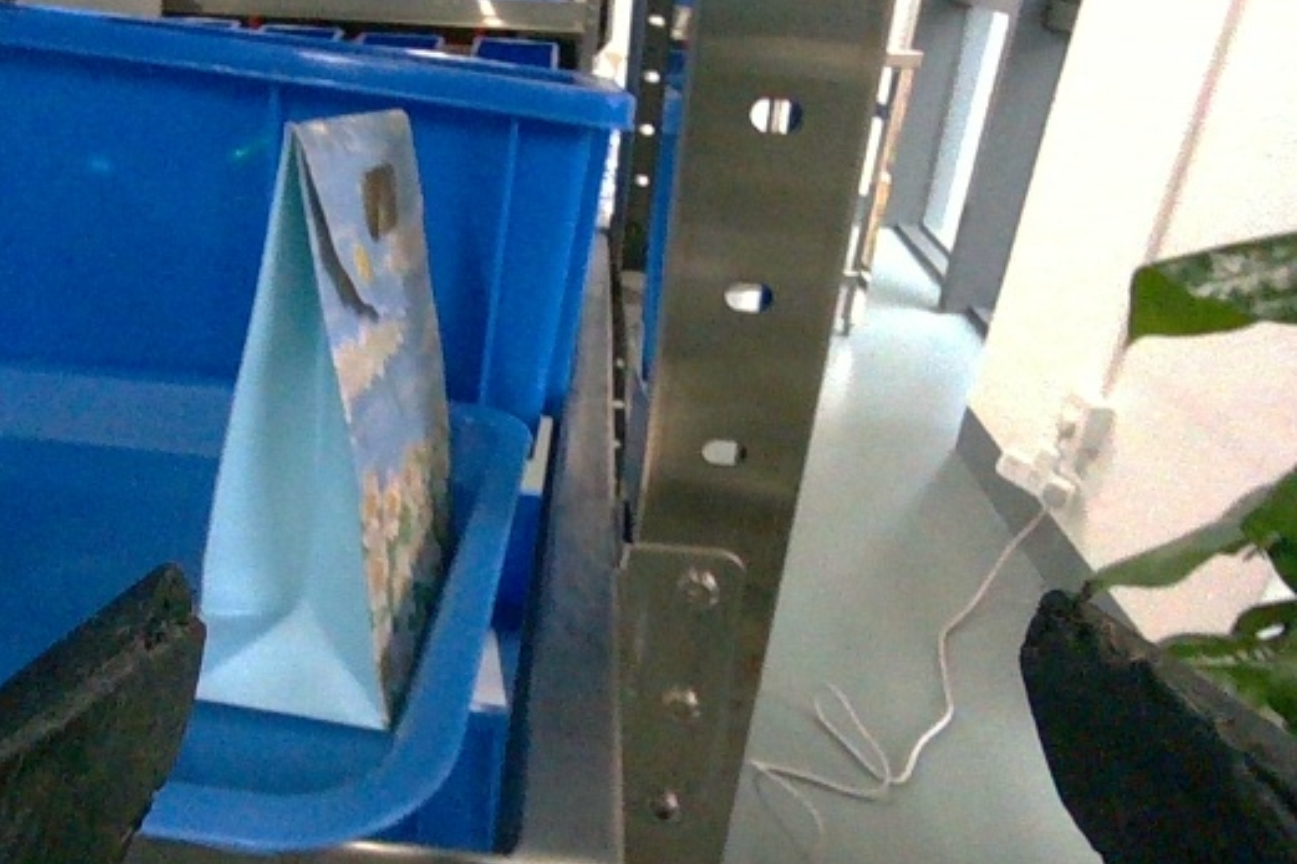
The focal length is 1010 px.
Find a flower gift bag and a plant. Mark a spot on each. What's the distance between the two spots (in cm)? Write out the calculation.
Flower gift bag: pixel (332, 509), depth ≈ 25.7 cm
Plant: pixel (1223, 290), depth ≈ 80.9 cm
Gap in the image plane ≈ 62.7 cm
Depth gap = 80.9 − 25.7 = 55.2 cm
Total distance = √(gap in the image plane² + depth gap²) = √(62.7² + 55.2²) = 83.5 cm
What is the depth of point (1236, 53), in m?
1.268
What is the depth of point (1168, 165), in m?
1.388
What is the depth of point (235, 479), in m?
0.245
